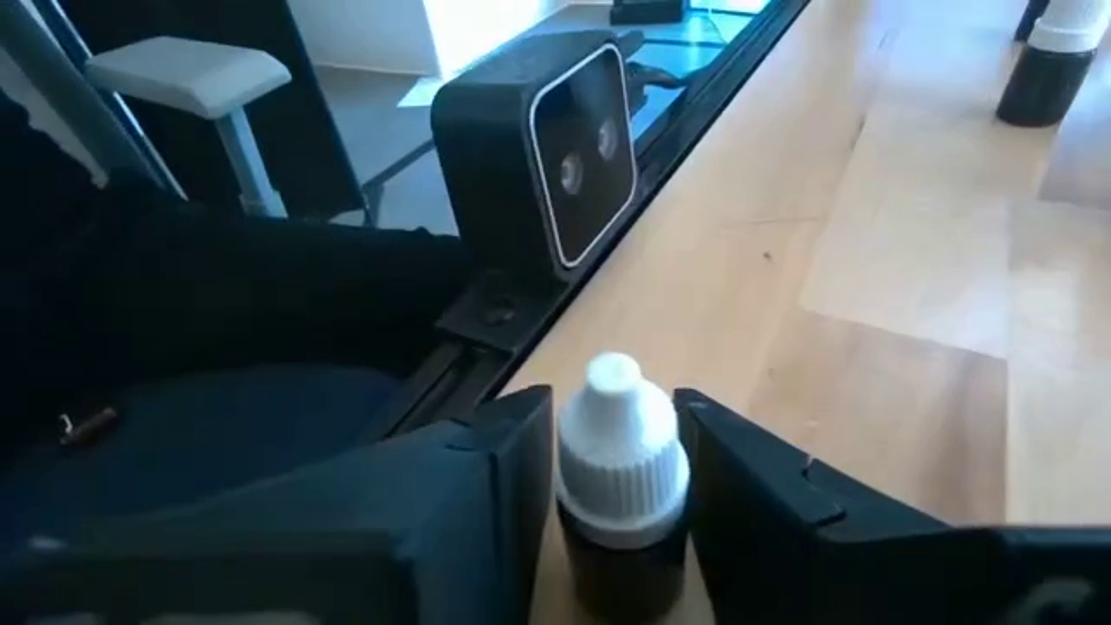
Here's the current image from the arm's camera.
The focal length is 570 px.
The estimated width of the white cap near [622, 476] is 1.5 cm.
